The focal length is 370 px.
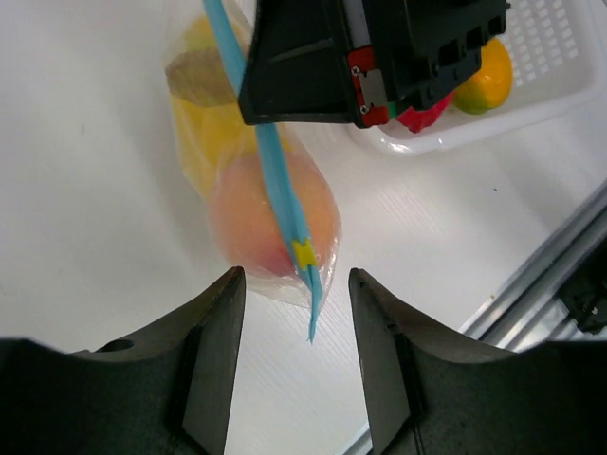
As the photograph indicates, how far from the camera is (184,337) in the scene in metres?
0.079

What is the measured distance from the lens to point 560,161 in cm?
45.4

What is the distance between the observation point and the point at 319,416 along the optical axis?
35.8 centimetres

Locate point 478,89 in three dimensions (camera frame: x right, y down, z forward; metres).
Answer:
(0.174, -0.142, 0.367)

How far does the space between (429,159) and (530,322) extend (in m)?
0.222

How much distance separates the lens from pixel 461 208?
416 mm

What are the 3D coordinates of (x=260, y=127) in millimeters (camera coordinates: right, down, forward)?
(-21, -49, 174)

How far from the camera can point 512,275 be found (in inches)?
16.71

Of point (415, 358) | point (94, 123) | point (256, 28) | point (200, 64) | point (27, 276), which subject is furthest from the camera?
point (94, 123)

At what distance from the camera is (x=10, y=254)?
31.3cm

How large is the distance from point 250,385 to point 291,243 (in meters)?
0.219

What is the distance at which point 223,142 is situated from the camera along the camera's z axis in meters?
0.201

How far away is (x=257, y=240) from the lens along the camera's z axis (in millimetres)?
189

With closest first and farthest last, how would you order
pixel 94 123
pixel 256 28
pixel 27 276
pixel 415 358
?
pixel 415 358 < pixel 256 28 < pixel 27 276 < pixel 94 123

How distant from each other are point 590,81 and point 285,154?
1.058 feet

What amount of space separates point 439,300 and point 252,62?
333 mm

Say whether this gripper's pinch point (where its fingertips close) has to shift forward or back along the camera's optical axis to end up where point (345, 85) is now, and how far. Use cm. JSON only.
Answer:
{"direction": "back", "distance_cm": 4.6}

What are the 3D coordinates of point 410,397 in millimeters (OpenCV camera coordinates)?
(20, 32, 71)

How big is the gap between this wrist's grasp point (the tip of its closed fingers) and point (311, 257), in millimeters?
37

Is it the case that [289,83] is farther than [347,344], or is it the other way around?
[347,344]

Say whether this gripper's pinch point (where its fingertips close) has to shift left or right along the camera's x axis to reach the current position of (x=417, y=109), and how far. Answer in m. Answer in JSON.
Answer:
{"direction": "right", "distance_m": 0.034}

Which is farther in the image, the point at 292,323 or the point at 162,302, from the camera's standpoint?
the point at 292,323

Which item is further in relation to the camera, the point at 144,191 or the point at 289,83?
the point at 144,191

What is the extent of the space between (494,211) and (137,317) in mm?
396

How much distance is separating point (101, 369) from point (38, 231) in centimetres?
34.7

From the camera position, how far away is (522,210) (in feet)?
1.427

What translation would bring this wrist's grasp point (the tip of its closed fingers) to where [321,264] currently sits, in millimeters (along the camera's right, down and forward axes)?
(11, -1, 51)
